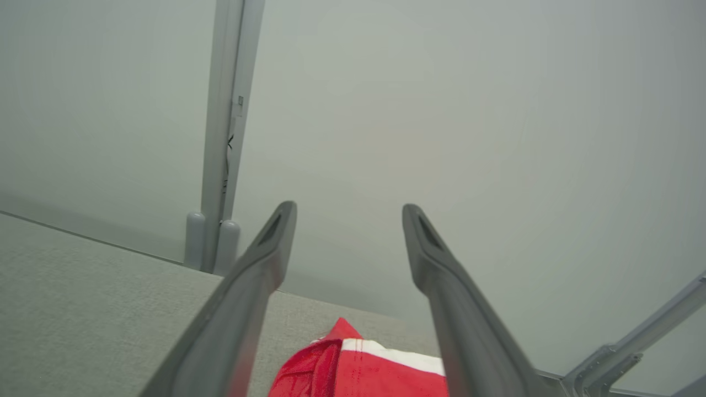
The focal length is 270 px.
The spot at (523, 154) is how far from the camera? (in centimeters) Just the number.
46.9
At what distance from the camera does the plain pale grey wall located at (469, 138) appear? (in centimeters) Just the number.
46.2
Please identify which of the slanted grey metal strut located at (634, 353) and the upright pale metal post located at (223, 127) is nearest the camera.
upright pale metal post
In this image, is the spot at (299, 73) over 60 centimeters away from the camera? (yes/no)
No.
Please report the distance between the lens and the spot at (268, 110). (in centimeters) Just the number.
45.6
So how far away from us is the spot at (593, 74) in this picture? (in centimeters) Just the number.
40.5
